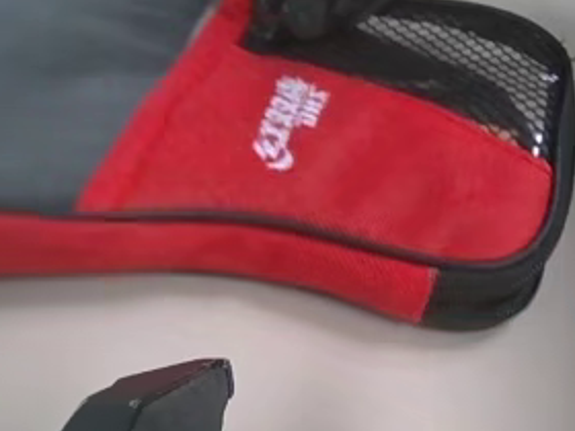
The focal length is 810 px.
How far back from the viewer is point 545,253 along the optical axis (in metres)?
0.222

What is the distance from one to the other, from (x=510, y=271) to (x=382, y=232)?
36 mm

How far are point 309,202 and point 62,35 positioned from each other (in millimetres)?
88

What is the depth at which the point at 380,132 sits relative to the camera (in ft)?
0.794

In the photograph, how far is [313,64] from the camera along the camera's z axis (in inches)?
10.17

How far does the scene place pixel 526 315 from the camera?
0.227 m

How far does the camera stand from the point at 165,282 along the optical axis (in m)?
0.222

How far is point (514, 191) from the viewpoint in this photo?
232mm

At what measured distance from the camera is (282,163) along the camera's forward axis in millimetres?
230

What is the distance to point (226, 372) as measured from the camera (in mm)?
105

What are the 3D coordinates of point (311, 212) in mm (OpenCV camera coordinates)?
(7, -1, 219)

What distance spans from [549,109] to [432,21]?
5.0 cm

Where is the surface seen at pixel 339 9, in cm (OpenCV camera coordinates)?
(1.7, -6.3, 26.0)

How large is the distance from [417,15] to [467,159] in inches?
2.51

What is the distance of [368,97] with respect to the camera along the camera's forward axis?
251 mm

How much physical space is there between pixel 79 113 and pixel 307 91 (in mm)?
64

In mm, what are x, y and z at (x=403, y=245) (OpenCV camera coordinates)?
(31, 8, 214)

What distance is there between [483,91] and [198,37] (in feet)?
0.292
